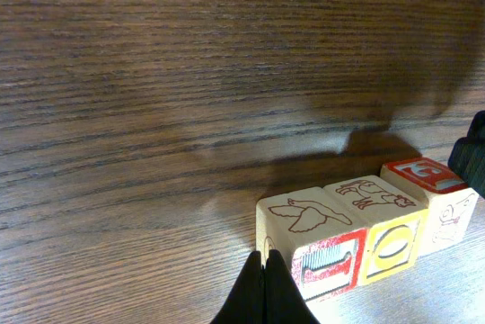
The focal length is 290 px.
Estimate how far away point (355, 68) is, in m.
0.110
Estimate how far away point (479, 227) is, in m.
0.203
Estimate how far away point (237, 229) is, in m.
0.117
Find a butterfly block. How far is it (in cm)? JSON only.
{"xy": [419, 175], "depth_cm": 12.4}
